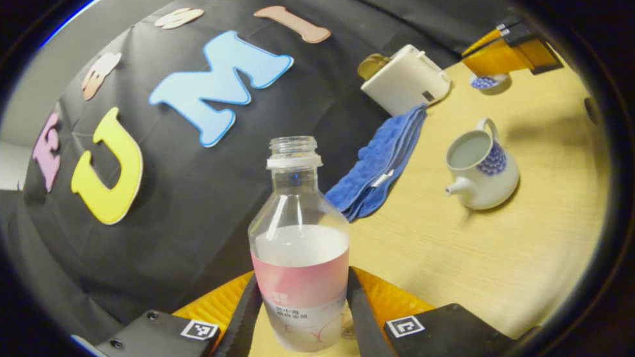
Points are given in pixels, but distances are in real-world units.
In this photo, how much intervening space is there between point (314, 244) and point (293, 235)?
0.040 feet

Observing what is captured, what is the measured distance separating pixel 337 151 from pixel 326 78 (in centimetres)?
27.0

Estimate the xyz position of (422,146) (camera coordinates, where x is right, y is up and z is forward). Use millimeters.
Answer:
(228, 77, 400)

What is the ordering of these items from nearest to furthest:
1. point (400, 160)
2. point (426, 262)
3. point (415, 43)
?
1. point (426, 262)
2. point (400, 160)
3. point (415, 43)

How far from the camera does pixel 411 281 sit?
198 millimetres

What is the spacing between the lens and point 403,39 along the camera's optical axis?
645 mm

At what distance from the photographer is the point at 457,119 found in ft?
1.11

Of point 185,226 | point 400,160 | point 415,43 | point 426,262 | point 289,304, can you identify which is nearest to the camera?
point 289,304

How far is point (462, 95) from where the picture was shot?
1.207 ft

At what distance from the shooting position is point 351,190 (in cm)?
44.1

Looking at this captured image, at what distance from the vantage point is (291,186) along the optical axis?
10.6 cm

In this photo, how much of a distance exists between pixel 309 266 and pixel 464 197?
0.643 ft

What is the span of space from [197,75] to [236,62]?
5.05 inches

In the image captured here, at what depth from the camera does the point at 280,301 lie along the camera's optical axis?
98 mm

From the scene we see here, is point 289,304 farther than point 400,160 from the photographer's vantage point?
No

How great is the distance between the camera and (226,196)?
49.9cm

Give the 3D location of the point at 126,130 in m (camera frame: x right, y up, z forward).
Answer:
(-0.582, 0.176, 0.416)

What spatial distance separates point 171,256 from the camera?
17.63 inches

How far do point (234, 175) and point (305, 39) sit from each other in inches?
22.80

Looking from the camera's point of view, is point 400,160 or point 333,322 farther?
point 400,160

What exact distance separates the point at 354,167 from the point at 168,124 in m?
0.55

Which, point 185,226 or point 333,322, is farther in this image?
point 185,226

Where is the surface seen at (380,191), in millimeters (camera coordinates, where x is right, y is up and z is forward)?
(123, -28, 391)
